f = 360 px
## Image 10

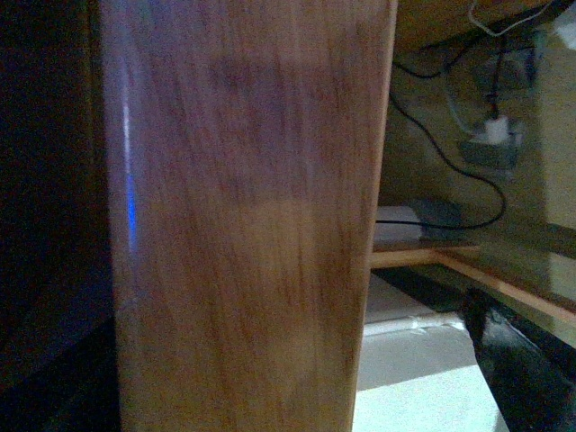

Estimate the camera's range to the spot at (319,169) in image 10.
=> Estimated at 2.7 in.
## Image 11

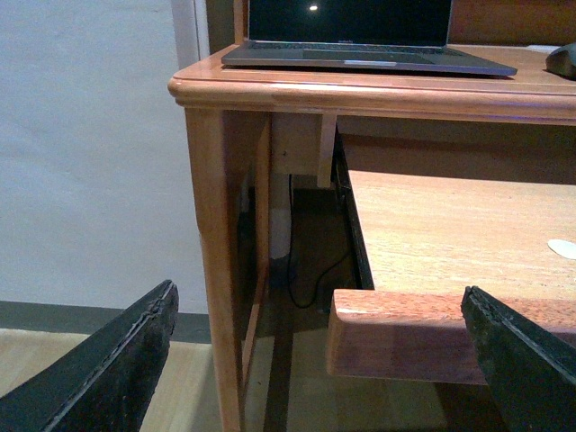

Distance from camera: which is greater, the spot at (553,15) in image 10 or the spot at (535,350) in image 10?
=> It would be the spot at (553,15) in image 10.
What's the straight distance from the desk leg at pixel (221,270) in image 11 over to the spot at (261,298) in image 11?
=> That's roughly 22.5 in.
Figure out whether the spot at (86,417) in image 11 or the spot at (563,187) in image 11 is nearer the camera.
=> The spot at (86,417) in image 11 is the nearer one.
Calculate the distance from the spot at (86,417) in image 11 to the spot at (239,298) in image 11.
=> Somewhere around 18.0 in.
